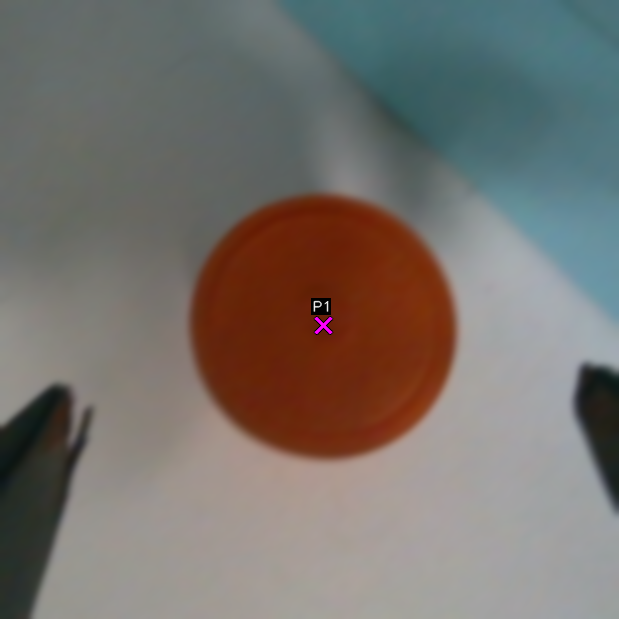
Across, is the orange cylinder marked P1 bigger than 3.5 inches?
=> no
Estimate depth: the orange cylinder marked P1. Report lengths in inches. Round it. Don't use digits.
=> four inches
